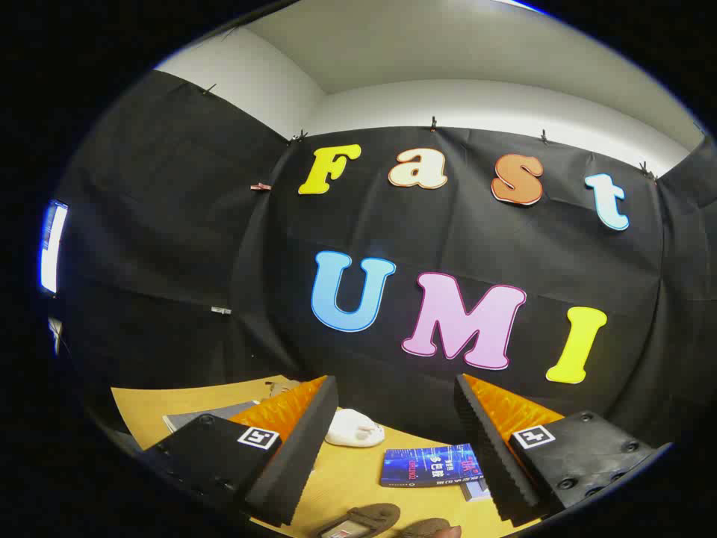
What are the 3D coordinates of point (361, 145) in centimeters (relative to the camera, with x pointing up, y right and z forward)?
(70.8, -1.0, 108.4)

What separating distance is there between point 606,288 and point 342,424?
3.202ft

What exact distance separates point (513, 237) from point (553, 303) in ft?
0.947

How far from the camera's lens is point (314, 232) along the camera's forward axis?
1.051 m

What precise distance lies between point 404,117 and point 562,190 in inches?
36.77

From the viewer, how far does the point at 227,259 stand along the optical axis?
1134 mm

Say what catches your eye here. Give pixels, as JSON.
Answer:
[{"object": "book", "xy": [429, 464]}, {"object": "desk", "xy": [365, 479]}]

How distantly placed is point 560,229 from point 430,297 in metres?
0.546

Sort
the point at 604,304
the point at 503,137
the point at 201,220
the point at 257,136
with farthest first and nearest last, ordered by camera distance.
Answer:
1. the point at 257,136
2. the point at 201,220
3. the point at 503,137
4. the point at 604,304

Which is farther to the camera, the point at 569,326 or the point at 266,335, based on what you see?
the point at 266,335

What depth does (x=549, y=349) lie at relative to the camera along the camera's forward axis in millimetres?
564

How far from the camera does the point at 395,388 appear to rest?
2.475 ft

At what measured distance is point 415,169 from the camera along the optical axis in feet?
3.016

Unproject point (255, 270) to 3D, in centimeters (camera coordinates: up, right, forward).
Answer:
(-0.2, -52.3, 115.8)

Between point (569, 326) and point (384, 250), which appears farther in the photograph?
point (384, 250)

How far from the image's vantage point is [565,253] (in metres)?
0.604

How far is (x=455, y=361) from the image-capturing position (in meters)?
0.688

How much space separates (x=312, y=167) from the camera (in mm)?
1192
